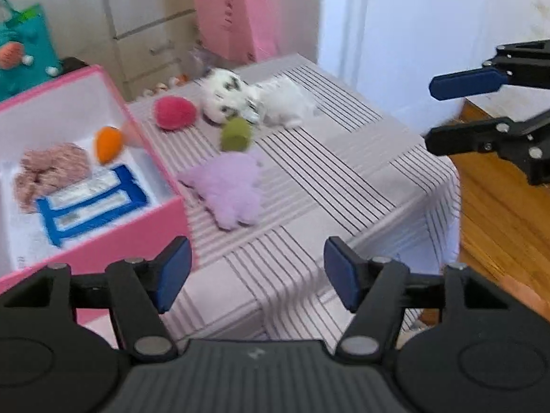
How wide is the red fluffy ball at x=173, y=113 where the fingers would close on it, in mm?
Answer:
63
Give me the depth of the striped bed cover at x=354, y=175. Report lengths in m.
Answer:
0.437
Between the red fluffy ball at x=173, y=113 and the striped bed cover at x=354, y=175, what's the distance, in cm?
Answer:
26.1
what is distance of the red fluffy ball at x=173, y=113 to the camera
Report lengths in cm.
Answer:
48.7
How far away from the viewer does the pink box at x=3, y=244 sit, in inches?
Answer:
12.8
